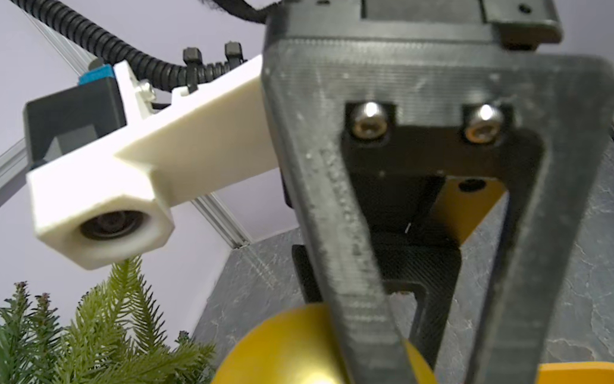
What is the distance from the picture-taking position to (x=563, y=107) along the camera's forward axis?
0.216ft

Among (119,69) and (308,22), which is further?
(119,69)

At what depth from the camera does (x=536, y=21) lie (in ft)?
0.248

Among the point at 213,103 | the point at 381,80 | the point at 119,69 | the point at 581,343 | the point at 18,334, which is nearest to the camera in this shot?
the point at 381,80

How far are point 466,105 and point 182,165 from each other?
7.6 cm

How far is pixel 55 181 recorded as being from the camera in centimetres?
10.2

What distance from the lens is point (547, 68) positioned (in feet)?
0.220

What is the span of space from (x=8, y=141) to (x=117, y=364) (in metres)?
0.520

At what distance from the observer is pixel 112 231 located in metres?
0.111

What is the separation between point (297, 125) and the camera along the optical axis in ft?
0.235

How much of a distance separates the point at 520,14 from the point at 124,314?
0.268 meters

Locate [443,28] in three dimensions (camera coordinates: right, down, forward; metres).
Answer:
(0.026, -0.029, 0.075)

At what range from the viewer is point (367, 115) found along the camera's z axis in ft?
0.233

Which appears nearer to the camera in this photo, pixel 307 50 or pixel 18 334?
pixel 307 50

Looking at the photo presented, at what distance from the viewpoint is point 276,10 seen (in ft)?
0.262

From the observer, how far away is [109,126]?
0.108 metres

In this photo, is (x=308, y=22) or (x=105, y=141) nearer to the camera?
(x=308, y=22)

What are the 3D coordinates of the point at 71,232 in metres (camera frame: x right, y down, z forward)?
(-0.062, 0.010, 0.107)

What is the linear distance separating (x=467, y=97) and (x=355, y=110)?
20 mm

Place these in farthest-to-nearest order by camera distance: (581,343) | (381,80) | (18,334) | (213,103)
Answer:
(581,343) → (18,334) → (213,103) → (381,80)

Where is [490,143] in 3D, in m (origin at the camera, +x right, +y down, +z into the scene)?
(0.034, -0.008, 0.073)

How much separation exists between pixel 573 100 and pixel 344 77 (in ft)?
0.125

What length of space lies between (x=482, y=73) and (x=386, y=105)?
0.056 ft
